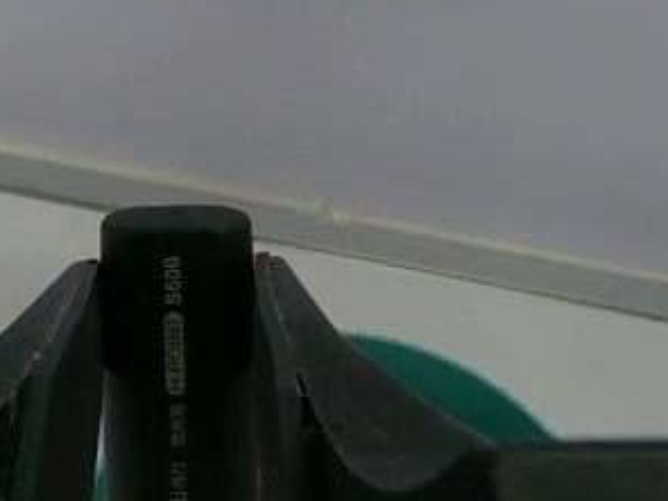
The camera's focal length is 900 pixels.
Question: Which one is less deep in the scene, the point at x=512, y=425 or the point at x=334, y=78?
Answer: The point at x=512, y=425 is closest.

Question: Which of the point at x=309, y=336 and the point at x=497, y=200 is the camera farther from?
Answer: The point at x=497, y=200 is farther.

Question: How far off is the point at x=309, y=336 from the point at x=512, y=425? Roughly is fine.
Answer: The distance is about 191 mm.

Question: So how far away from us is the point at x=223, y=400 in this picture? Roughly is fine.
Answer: Around 142 mm.

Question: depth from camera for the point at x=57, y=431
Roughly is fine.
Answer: I'd estimate 99 mm.

